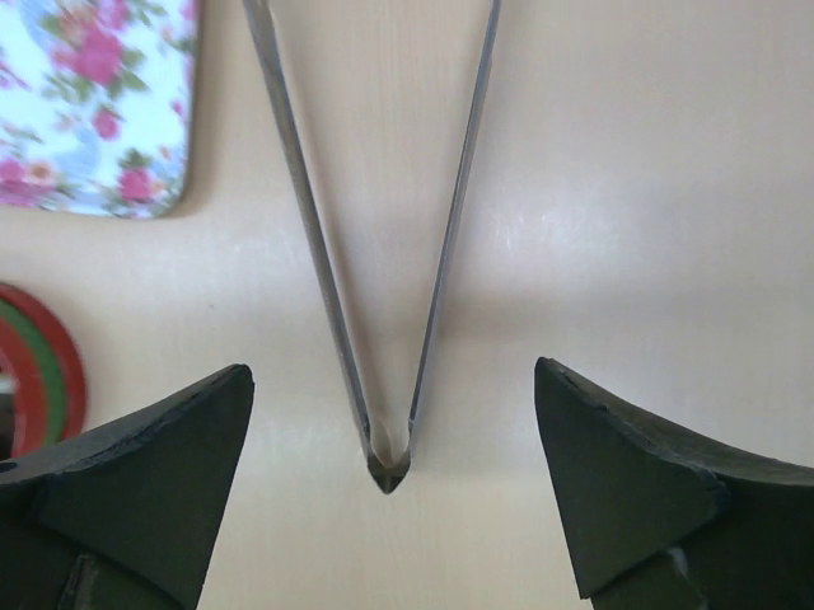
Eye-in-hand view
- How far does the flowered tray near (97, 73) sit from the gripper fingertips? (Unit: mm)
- About 208 mm.
